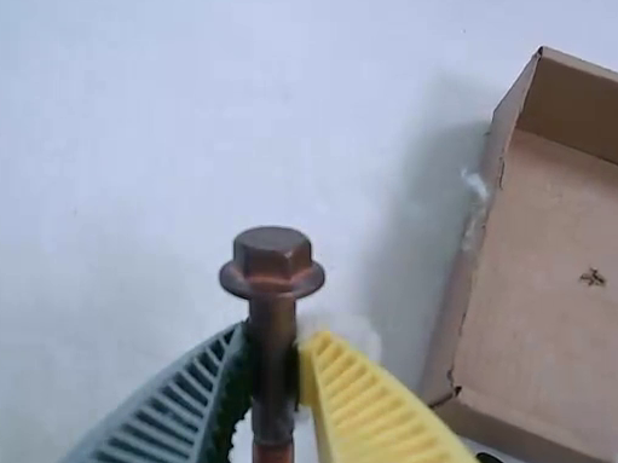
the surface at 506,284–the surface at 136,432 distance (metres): 0.188
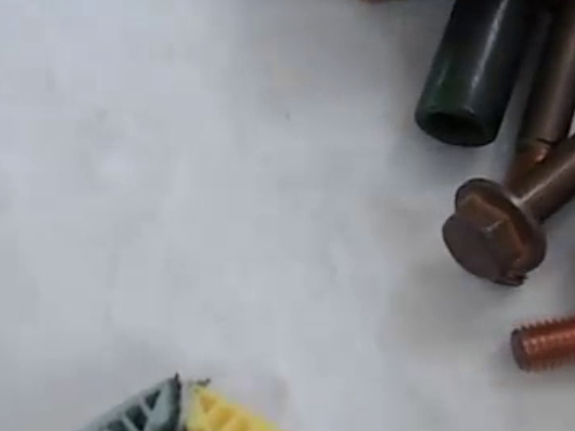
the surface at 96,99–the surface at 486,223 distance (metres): 0.112
